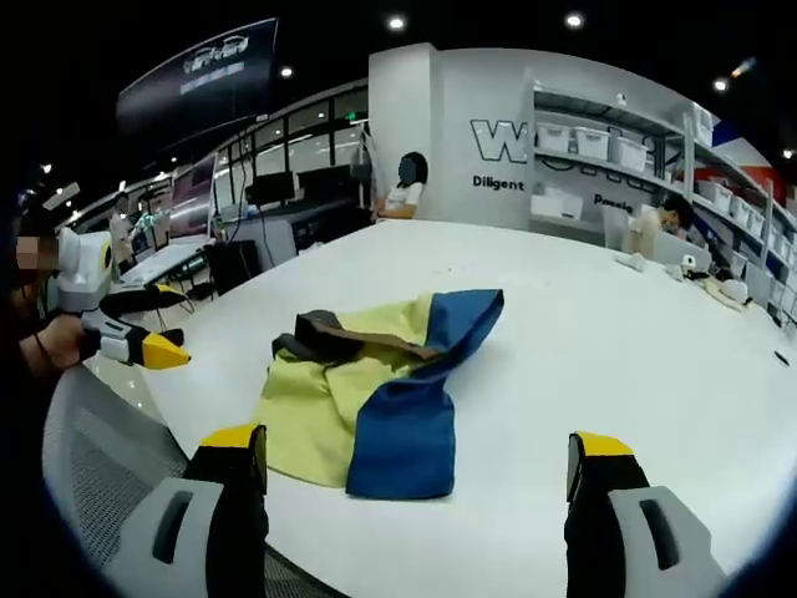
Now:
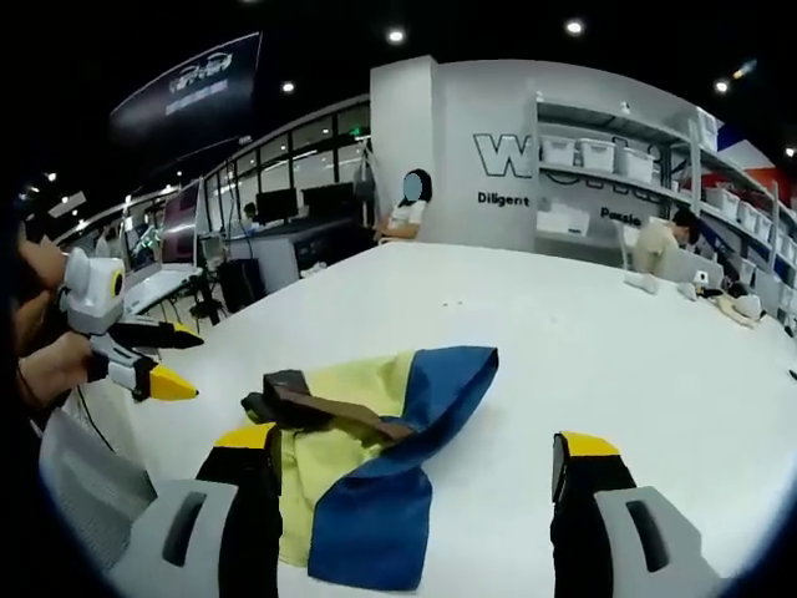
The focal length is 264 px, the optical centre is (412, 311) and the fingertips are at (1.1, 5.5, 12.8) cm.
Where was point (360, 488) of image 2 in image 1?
[398, 397]
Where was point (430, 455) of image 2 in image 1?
[453, 371]
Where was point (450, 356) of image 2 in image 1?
[463, 296]
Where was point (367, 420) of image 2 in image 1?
[397, 344]
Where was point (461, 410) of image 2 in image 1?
[475, 337]
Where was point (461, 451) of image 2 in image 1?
[475, 378]
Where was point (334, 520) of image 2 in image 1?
[374, 428]
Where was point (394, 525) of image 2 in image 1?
[426, 433]
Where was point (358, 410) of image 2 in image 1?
[387, 338]
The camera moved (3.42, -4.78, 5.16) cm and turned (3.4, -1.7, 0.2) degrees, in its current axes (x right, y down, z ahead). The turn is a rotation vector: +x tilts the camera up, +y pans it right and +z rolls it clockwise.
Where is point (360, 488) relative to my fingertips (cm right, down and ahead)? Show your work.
In image 1: (398, 397)
Lens distortion: too large to triangulate
Depth ≈ 16.4 cm
Right of the camera ≈ -3.9 cm
Down from the camera ≈ 13.4 cm
From the fingertips = (right, down, depth) − fingertips = (-3.9, 13.4, 16.4) − (1.1, 5.5, 12.8) = (-5.0, 7.9, 3.6) cm
Would closing now pinch that exact spot? no
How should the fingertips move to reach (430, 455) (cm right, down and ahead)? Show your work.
In image 1: (453, 371)
Lens distortion: too large to triangulate
Depth ≈ 19.3 cm
Right of the camera ≈ 1.5 cm
Down from the camera ≈ 11.7 cm
From the fingertips = (right, down, depth) − fingertips = (1.5, 11.7, 19.3) − (1.1, 5.5, 12.8) = (0.4, 6.2, 6.5) cm
Would closing now pinch that exact spot? no
